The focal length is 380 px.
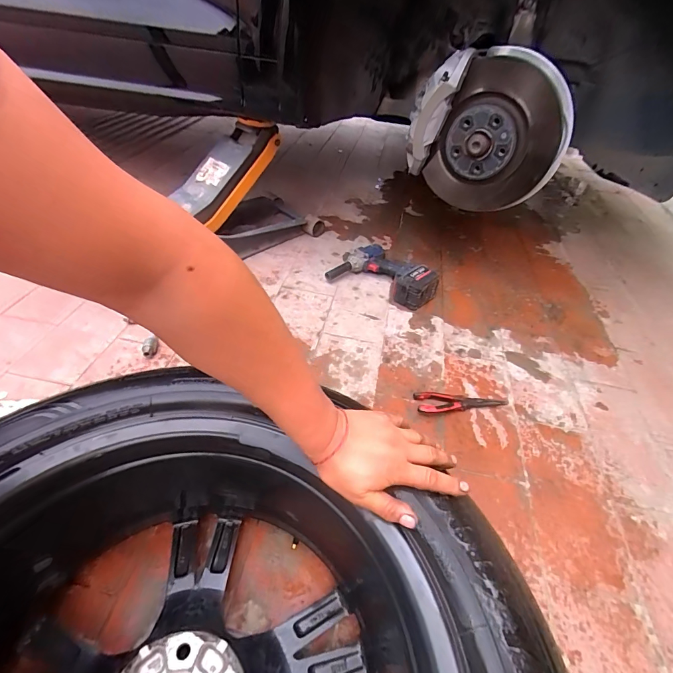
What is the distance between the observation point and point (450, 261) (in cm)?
128.9

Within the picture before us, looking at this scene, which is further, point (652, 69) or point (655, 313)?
point (655, 313)

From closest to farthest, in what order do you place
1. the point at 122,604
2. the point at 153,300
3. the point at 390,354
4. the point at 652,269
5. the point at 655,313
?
the point at 153,300, the point at 122,604, the point at 390,354, the point at 655,313, the point at 652,269

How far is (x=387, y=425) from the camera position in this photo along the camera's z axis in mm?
427

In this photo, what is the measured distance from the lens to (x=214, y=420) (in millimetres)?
465

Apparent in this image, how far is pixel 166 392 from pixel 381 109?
122.8 centimetres

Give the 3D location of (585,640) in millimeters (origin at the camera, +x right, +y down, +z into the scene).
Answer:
(353, 431, 533)

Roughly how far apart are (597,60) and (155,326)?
1.371m

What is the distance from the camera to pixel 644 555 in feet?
2.051

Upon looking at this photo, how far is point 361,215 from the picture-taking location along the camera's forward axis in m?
1.479

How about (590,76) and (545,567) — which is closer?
(545,567)

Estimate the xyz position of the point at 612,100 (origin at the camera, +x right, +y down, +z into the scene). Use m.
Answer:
(0.766, -0.654, 1.042)

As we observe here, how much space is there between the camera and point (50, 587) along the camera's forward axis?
0.467 metres

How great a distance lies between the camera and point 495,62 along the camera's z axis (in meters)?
0.887

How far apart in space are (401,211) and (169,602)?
1.429 m

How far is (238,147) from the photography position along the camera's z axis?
105.0 centimetres

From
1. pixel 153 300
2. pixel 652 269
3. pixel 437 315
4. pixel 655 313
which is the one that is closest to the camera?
pixel 153 300

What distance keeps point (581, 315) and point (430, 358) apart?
53.4 cm

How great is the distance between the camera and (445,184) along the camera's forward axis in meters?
1.065

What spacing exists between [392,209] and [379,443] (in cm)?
130.9

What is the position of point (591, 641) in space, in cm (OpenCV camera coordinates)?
(36.1, 43.2, 53.3)

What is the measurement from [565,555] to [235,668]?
20.71 inches

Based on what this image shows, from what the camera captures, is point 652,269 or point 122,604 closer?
point 122,604
